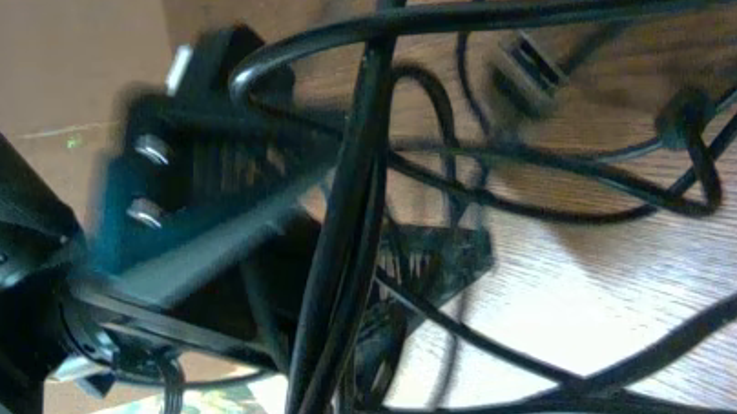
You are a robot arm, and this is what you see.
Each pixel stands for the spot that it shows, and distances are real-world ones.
The vector from the spot at [480, 174] to the spot at [46, 117] has a length of 67 centimeters.
From where the picture was taken, the spot at [455, 101] is about 28 centimeters away.
Of the pair the spot at [438, 174] and the spot at [726, 197], the one farther out is the spot at [438, 174].
The Euclidean distance from the spot at [570, 250] to the spot at [455, 101] measures 9 centimeters.
Looking through the camera, the spot at [570, 250] is about 23 centimeters away.
The z-distance from the camera to the spot at [46, 117] is 74 centimeters.
